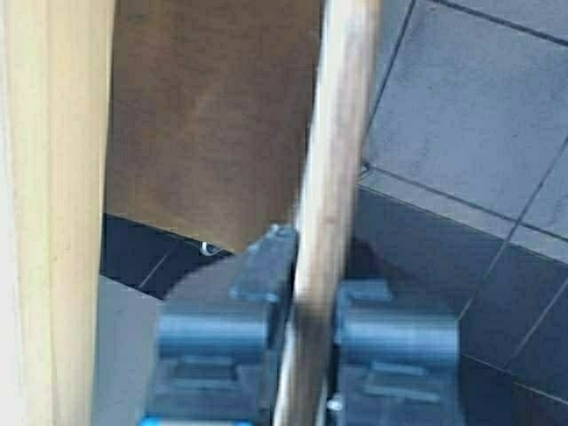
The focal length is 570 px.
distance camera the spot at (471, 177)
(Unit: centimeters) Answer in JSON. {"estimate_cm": 87}
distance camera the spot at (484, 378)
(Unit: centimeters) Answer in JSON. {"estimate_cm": 106}
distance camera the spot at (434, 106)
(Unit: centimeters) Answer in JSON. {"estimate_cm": 83}
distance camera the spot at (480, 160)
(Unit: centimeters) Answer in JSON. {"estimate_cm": 85}
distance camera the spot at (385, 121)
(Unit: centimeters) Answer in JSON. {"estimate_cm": 86}
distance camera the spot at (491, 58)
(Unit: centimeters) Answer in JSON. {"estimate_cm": 77}
